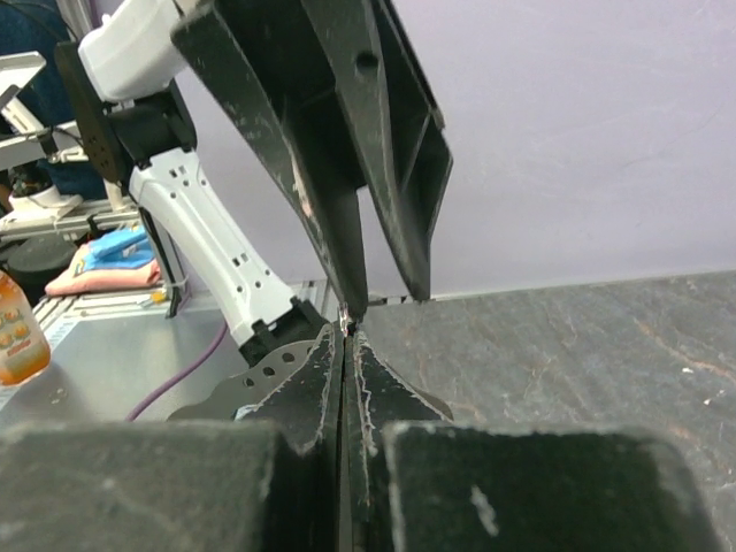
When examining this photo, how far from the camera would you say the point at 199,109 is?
0.68 meters

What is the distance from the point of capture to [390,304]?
2.412 ft

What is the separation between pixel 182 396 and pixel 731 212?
81.4 centimetres

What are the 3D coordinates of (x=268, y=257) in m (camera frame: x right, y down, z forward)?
(-0.162, -0.031, 0.803)

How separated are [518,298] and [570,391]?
18.8 centimetres

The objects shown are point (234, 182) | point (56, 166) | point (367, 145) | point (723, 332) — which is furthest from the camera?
point (56, 166)

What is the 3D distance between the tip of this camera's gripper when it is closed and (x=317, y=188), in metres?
0.06

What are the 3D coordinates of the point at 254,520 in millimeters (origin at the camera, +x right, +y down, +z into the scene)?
(-7, 15, 31)

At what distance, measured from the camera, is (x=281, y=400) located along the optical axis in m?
0.09

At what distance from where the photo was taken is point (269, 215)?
76.4 centimetres

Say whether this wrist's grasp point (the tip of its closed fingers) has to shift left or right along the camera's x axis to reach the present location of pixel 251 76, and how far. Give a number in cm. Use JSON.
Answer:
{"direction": "left", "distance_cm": 3.4}

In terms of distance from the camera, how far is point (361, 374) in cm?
10.1

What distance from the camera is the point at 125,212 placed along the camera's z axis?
119.1 centimetres

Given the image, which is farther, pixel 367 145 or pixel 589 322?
pixel 589 322

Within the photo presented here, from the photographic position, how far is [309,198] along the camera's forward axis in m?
0.17

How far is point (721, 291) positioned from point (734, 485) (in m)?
0.32

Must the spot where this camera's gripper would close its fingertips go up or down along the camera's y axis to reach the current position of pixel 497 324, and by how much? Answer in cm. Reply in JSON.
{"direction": "down", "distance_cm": 4.8}

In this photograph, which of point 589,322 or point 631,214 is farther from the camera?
point 631,214

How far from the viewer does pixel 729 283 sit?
67.9 cm

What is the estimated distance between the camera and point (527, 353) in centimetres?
61.1

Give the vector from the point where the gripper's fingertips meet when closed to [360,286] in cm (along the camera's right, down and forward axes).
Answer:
(0.4, -1.3, 3.6)

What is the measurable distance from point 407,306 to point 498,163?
0.793 ft

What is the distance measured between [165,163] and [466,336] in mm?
416

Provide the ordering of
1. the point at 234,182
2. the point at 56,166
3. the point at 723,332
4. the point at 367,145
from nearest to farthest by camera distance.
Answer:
the point at 367,145 → the point at 723,332 → the point at 234,182 → the point at 56,166

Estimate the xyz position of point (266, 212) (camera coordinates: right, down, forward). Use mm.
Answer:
(-157, -98, 761)

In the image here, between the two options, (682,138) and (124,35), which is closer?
(124,35)

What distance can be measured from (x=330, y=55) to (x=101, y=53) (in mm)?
322
